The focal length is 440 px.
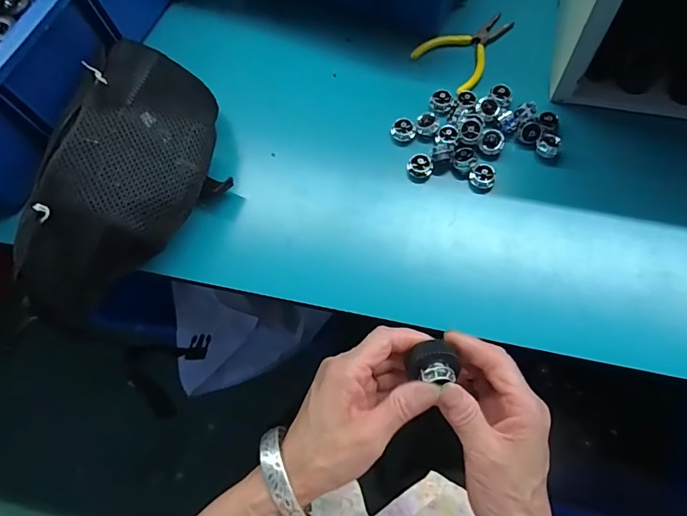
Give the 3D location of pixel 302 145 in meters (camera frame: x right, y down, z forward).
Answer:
(-0.042, -0.119, 0.471)

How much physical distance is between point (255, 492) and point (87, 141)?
0.31 meters

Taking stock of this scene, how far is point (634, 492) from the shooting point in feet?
2.98

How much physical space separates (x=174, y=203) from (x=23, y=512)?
103.5cm

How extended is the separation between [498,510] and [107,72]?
0.49m

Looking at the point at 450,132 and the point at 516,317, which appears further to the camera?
the point at 450,132

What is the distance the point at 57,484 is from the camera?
1.01 m

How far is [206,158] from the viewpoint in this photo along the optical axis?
430mm

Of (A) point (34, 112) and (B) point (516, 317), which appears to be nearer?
(B) point (516, 317)

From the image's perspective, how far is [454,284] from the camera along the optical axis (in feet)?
1.32

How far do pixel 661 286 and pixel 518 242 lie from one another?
13.4 cm

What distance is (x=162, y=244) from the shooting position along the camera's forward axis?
1.352 feet

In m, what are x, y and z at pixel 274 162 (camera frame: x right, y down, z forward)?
(-0.070, -0.099, 0.465)

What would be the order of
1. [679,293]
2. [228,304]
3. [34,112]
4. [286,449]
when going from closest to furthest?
1. [286,449]
2. [679,293]
3. [34,112]
4. [228,304]

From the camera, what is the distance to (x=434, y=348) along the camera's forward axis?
0.993ft

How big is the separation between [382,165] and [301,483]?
30.5 cm

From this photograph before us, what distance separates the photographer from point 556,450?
100.7 cm

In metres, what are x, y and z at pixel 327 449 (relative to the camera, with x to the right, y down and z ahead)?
(-0.009, 0.115, 0.266)

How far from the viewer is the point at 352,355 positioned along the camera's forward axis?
287 millimetres

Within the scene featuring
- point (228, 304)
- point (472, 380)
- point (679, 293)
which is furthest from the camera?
point (228, 304)

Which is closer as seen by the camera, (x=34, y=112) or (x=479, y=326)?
(x=479, y=326)

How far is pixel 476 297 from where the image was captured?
1.291ft

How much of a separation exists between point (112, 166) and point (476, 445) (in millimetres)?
358
